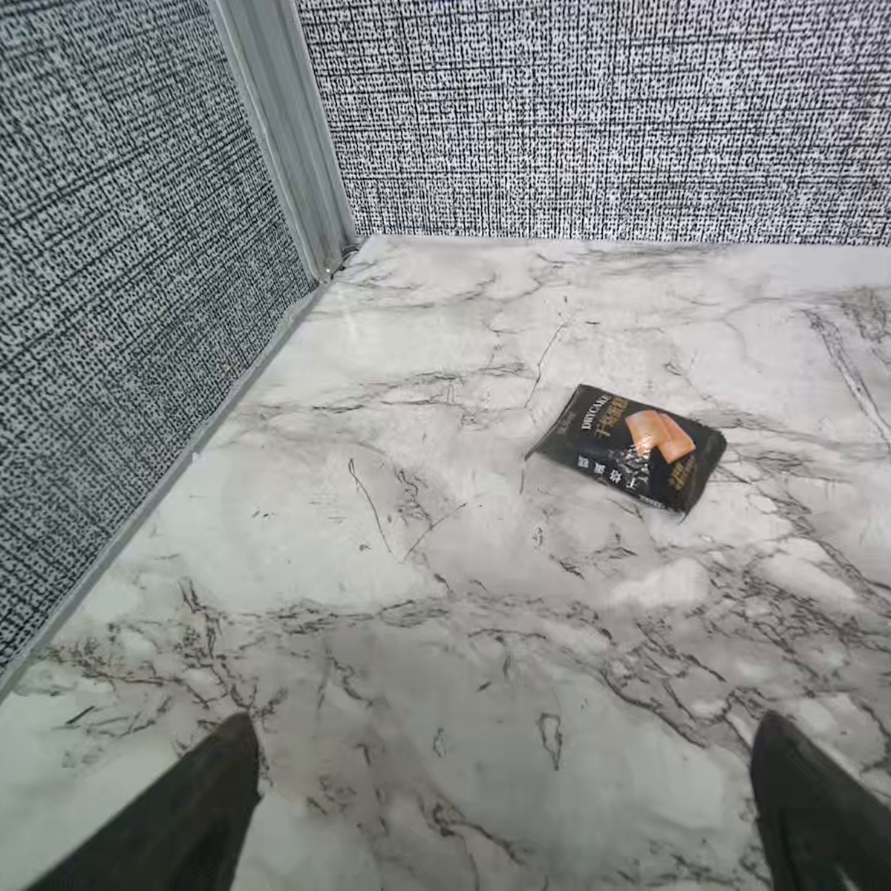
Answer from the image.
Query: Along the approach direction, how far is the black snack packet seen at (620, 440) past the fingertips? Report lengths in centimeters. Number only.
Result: 13.7
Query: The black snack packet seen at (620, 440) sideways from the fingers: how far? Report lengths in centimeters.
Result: right 5.6
